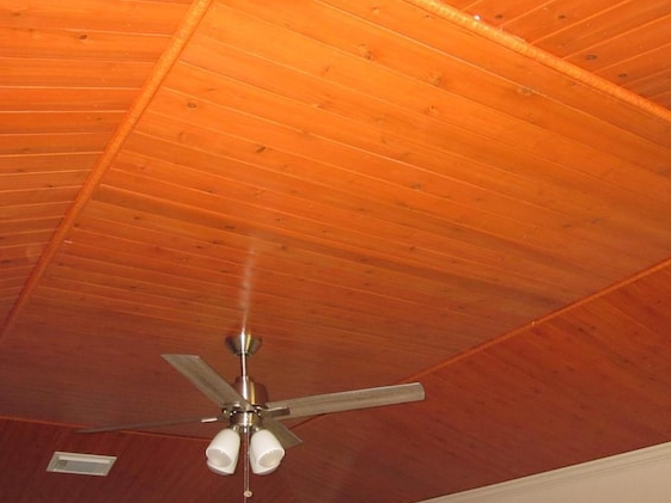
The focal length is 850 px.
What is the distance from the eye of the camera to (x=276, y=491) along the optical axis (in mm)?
6593

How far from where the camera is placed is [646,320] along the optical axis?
12.6 feet

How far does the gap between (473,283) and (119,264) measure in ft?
4.74

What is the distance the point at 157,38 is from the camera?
7.01 feet

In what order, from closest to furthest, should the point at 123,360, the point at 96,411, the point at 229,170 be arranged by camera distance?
the point at 229,170 → the point at 123,360 → the point at 96,411

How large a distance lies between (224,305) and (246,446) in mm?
627

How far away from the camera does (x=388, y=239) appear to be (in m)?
3.17

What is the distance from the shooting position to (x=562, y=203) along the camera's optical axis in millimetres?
2997

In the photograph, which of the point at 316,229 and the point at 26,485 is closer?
the point at 316,229

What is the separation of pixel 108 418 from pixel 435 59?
3.72 meters

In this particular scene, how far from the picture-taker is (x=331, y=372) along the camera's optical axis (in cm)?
456

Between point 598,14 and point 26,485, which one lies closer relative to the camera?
point 598,14

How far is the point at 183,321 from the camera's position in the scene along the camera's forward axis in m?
3.82

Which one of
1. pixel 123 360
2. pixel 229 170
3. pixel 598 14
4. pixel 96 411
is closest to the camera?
pixel 598 14

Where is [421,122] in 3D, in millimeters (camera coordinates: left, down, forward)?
(-256, -385, 2519)

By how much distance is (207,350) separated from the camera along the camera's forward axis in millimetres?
4146

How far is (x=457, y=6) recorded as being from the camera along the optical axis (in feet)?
6.82

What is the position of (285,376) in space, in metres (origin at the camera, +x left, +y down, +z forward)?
(0.27, 0.68, 4.63)

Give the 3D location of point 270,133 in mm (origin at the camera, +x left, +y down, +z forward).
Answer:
(194, -356, 2543)

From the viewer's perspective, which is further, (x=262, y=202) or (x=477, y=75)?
(x=262, y=202)

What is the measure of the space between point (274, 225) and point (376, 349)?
4.63 feet

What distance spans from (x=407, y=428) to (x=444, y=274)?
2.20m

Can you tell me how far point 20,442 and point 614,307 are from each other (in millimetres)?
3678
